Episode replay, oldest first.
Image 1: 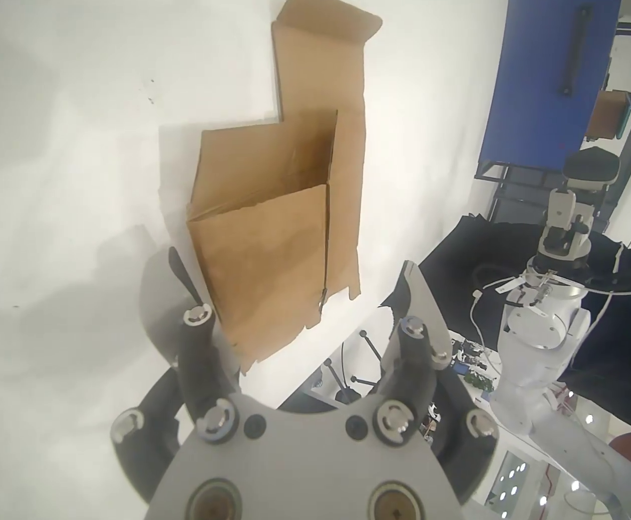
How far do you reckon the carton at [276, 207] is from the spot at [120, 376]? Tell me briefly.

It's about 12.8 cm.

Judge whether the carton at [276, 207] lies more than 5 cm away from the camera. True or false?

True.

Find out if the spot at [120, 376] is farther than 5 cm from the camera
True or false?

True.

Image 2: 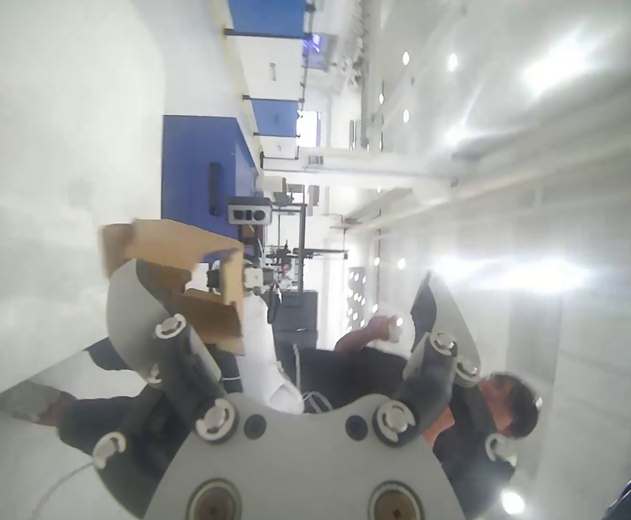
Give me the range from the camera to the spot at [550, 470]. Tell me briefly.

Somewhere near 320.2 cm.

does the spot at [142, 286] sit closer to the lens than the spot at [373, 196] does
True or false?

True.

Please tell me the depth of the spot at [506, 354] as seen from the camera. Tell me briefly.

Roughly 410.7 cm.

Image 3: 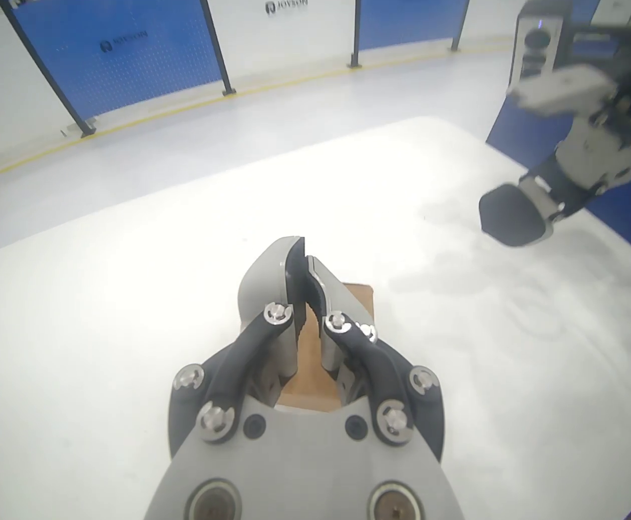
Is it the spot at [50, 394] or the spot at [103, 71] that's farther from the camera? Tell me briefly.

The spot at [103, 71] is the farther one.

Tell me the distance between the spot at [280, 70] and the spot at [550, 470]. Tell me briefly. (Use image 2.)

Estimated: 743.4 cm.

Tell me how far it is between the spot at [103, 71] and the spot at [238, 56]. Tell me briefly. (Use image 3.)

~124.4 cm

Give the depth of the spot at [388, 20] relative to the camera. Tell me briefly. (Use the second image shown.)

Estimated at 505.9 cm.

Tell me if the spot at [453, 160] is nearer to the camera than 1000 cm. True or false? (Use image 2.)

True.

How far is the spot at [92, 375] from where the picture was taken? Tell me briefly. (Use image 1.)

Approximately 11.3 cm.

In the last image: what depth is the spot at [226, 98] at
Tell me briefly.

Roughly 242.9 cm.

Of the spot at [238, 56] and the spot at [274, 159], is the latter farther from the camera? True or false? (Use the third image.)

False.

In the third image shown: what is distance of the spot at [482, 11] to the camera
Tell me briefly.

It's about 261.9 cm away.

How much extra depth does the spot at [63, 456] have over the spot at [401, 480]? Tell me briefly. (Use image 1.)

Just about 6.4 cm.

